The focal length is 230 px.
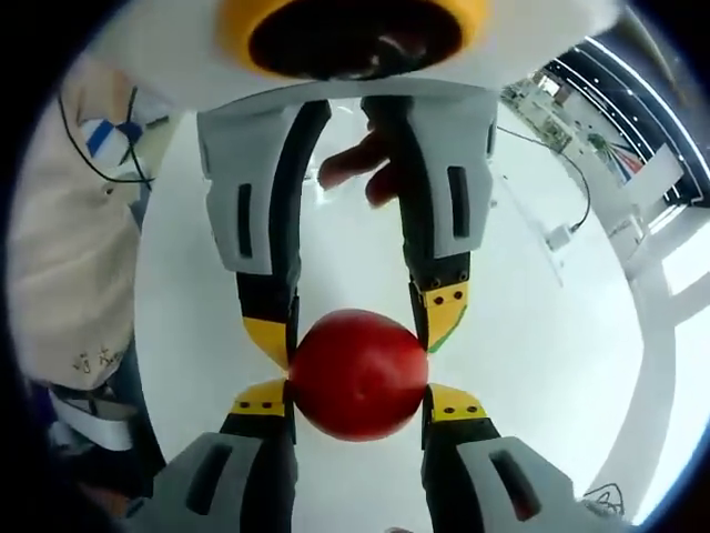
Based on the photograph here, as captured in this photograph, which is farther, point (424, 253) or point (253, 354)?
point (253, 354)

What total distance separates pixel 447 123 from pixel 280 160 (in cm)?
5.6

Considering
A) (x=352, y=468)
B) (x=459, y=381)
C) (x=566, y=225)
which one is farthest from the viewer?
(x=566, y=225)

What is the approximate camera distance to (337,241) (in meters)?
0.230

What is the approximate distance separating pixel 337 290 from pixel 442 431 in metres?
0.158

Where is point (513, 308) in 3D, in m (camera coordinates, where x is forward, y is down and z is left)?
(0.252, 0.042, -0.178)

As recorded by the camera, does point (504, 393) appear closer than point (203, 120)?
No

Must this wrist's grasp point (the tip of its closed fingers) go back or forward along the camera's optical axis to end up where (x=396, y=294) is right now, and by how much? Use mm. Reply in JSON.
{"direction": "forward", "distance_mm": 93}

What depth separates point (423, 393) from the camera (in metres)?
0.102

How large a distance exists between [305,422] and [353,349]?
0.362 feet

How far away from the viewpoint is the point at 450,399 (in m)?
0.086

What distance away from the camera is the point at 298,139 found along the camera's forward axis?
7.1 cm

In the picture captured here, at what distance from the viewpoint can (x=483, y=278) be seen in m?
0.258

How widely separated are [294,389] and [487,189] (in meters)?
0.120

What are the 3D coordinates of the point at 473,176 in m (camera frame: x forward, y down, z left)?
(0.073, -0.035, -0.037)

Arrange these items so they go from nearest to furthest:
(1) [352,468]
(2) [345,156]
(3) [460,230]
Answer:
(3) [460,230] < (2) [345,156] < (1) [352,468]

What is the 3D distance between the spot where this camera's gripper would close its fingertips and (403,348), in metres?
0.031

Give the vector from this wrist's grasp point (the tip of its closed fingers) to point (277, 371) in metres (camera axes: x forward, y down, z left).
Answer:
(0.038, 0.022, 0.084)

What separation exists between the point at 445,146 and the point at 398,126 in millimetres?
17

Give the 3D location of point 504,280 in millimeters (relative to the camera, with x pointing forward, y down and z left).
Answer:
(266, 8, -172)

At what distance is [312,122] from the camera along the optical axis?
0.072 metres

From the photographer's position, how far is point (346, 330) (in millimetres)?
104

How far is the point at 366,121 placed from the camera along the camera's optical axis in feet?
1.142

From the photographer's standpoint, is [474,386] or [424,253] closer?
[424,253]

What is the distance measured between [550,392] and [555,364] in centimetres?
4.1

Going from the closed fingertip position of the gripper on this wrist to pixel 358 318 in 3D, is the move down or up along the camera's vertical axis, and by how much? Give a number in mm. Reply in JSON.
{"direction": "up", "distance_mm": 34}

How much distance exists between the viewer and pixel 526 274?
28.3 cm
